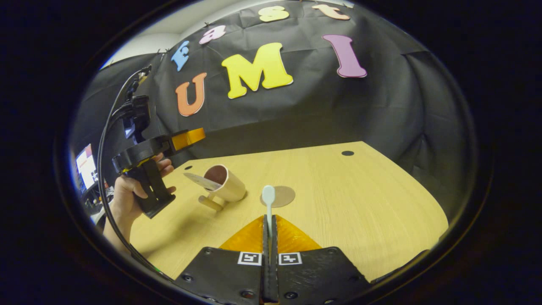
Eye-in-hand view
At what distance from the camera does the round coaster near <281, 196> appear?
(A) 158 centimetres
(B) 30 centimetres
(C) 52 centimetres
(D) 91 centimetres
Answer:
B
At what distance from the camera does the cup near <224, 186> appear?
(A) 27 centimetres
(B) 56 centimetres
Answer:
A
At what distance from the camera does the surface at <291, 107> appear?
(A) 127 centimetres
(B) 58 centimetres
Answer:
B
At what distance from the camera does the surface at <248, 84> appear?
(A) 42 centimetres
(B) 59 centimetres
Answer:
B
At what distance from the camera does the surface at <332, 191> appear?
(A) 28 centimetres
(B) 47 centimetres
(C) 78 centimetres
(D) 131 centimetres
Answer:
A
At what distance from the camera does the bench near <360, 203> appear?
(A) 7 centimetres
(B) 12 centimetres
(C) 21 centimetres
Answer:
C
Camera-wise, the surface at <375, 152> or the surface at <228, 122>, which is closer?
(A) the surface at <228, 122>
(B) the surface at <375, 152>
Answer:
B
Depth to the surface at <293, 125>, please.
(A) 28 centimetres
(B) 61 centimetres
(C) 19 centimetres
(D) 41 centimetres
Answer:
B
